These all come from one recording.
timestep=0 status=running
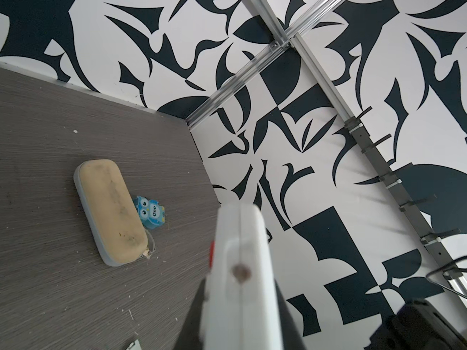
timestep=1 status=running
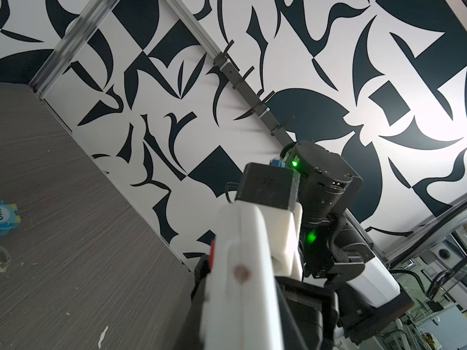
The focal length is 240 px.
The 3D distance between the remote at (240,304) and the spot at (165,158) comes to 70cm.
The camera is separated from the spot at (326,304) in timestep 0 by 68cm.
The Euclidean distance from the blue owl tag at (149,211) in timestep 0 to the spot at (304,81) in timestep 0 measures 55cm.
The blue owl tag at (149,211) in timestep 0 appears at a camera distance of 51cm.
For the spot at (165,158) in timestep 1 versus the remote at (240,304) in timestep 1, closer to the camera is the remote at (240,304) in timestep 1.
